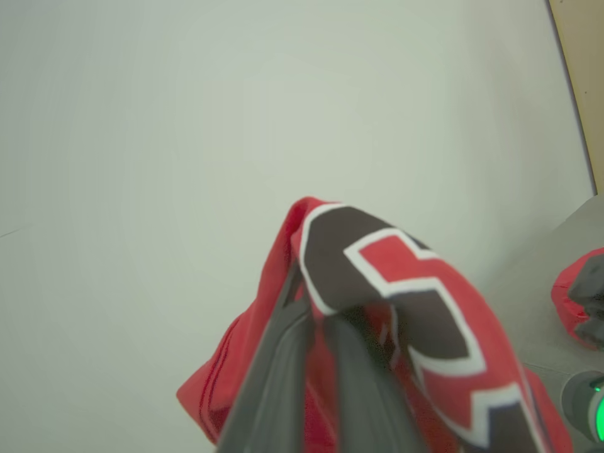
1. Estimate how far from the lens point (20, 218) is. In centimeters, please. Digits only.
45.1
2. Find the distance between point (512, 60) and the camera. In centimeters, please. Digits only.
98.7
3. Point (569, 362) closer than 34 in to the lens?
yes
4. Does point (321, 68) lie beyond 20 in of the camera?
yes
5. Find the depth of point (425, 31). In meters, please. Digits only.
0.821
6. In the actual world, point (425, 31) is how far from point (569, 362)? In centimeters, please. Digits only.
85.8
